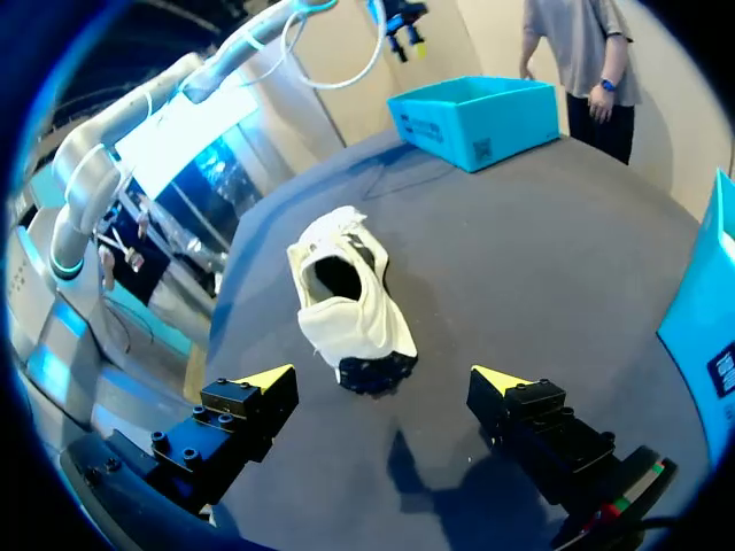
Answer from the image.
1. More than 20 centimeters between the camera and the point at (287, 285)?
yes
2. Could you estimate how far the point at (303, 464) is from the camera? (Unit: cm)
20.3
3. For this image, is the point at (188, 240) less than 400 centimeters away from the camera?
yes
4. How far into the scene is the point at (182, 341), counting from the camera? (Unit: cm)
173.3
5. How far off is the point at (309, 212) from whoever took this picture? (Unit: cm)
56.4
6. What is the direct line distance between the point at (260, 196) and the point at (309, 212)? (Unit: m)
1.769
